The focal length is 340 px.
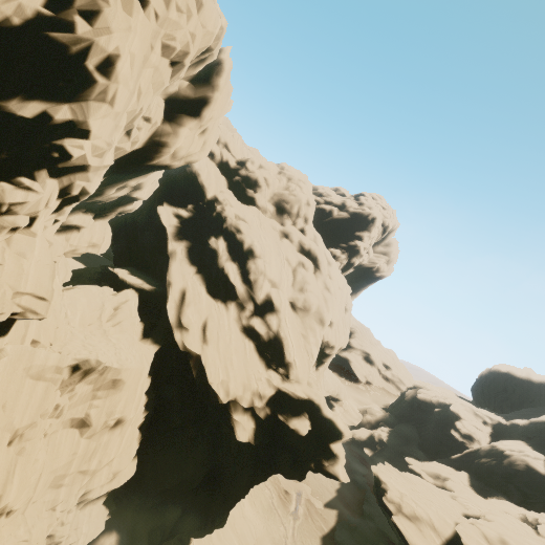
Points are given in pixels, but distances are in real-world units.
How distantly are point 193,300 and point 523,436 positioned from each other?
61823 mm

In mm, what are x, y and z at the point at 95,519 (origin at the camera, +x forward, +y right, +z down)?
(20610, -11806, 16485)

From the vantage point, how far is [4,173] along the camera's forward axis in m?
13.5

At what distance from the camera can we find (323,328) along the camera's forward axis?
1399 inches

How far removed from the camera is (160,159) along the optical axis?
2152 cm

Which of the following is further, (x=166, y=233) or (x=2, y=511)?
(x=166, y=233)

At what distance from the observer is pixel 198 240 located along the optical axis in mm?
35446

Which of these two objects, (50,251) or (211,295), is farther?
(211,295)

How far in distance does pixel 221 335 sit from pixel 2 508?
17.9 m

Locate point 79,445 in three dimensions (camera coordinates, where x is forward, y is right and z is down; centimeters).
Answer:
(1811, -1125, 1008)

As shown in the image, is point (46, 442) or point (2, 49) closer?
point (2, 49)

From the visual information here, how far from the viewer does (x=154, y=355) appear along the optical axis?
26.1 meters

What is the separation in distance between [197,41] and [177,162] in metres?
7.01

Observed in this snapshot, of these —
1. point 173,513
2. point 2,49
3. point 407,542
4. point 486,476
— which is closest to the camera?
point 2,49

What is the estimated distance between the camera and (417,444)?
64128mm

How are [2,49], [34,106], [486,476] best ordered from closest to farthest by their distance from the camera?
[2,49], [34,106], [486,476]

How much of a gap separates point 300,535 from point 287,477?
25.6m

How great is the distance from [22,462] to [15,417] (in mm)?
2845

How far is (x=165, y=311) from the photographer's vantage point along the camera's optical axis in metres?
30.2

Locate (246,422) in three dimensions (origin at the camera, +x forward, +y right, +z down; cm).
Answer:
(2674, -218, 1240)

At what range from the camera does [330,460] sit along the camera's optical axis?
94.6 feet

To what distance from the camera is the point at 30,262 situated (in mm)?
14667

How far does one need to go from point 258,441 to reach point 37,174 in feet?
79.0
